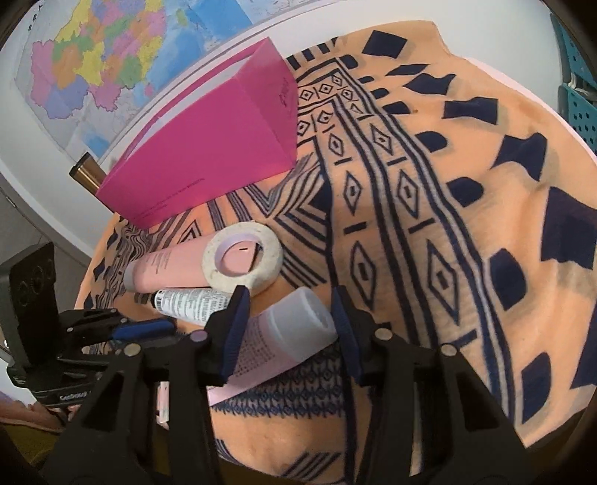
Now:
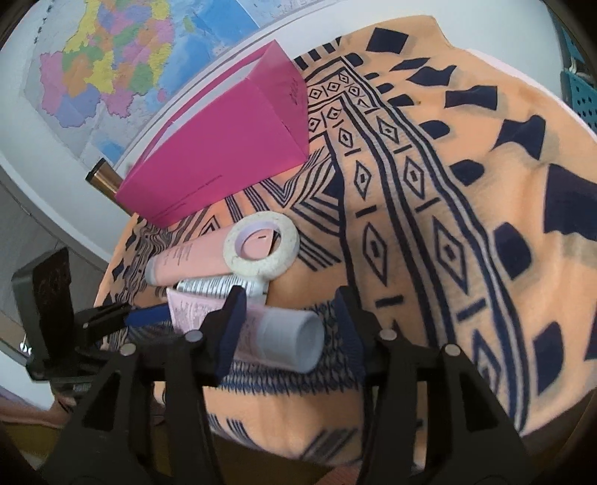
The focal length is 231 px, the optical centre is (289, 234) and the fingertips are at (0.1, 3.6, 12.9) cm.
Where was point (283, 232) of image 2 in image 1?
[266, 246]
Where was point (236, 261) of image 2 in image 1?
[215, 275]
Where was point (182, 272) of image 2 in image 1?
[160, 281]
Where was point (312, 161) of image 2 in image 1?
[299, 168]
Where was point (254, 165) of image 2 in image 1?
[238, 169]
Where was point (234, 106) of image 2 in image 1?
[219, 106]
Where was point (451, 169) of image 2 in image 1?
[447, 187]
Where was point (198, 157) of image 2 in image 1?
[180, 159]
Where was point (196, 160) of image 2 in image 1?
[178, 162]
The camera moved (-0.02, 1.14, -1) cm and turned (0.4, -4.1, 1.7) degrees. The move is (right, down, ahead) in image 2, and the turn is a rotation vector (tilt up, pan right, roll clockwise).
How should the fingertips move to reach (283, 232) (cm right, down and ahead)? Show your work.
In image 1: (266, 246)
Lens distortion: small
With the camera's turn undone = (266, 246) rotated by (-0.4, 4.1, -1.7) degrees = (283, 248)
Disparity in y = 248 − 232 = 16 px
Pixels from centre = 248 − 234 = 14 px
Depth = (focal length × move down − pixels from centre × move ahead) / disparity = (231 × 1.14 − 14 × (-1)) / 16 = (263.34 − (-14)) / 16 = 277.34 / 16 = 17.3 cm
Right of the camera = (x − centre x) × depth / focal length = (283 − 289) × 17.3 / 231 = -0.4 cm
Down from the camera = (y − centre y) × depth / focal length = (232 − 234) × 17.3 / 231 = -0.1 cm
Offset = (right, down, depth) − fingertips = (-0.4, -0.1, 17.3) − (0.1, 3.6, 12.9) = (-0.5, -3.7, 4.4) cm
Would the fingertips close on that exact spot? no
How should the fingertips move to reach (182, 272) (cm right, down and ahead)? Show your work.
In image 1: (160, 281)
Lens distortion: too large to triangulate
Depth ≈ 19.6 cm
Right of the camera ≈ -10.0 cm
Down from the camera ≈ 3.5 cm
Offset = (right, down, depth) − fingertips = (-10.0, 3.5, 19.6) − (0.1, 3.6, 12.9) = (-10.1, -0.1, 6.7) cm
Would the fingertips close on that exact spot? no
